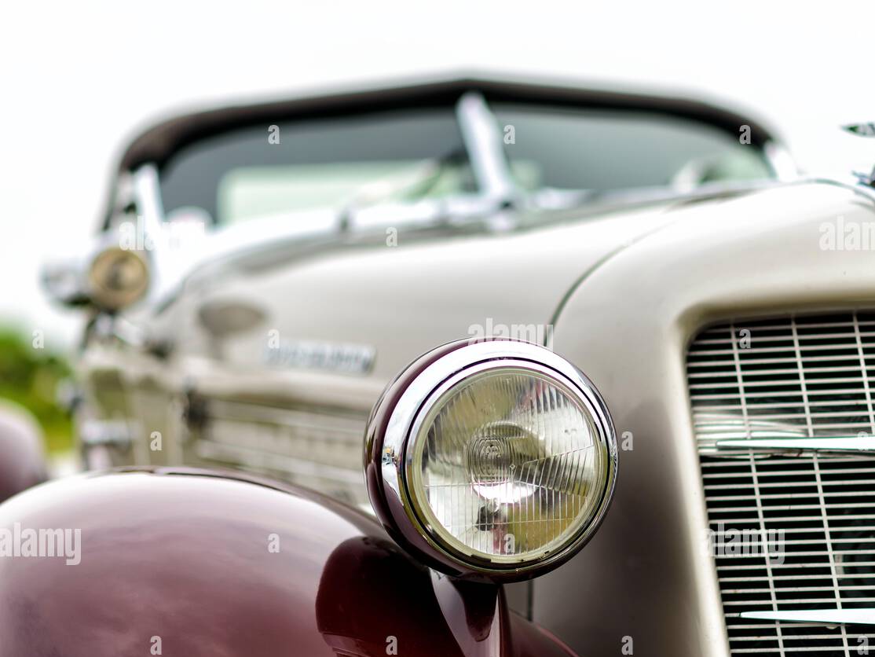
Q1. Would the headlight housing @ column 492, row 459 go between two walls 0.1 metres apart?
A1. No.

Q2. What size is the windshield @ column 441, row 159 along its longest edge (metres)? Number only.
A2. 1.07

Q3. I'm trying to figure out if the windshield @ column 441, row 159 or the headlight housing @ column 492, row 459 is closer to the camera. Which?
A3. headlight housing

